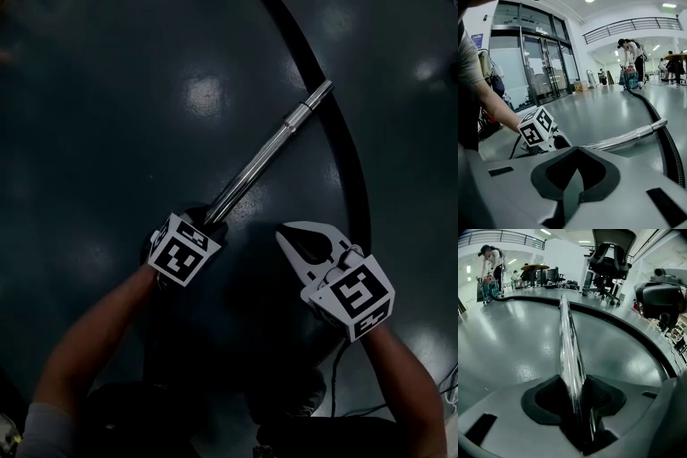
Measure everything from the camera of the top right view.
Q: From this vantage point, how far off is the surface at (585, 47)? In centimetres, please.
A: around 362.4 cm
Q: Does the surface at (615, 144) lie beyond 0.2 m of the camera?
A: yes
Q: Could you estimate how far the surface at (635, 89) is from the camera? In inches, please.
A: around 41.2 in
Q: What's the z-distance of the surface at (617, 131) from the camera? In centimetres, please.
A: around 31.3 cm
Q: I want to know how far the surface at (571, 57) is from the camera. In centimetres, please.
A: around 318.0 cm
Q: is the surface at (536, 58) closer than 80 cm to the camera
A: no
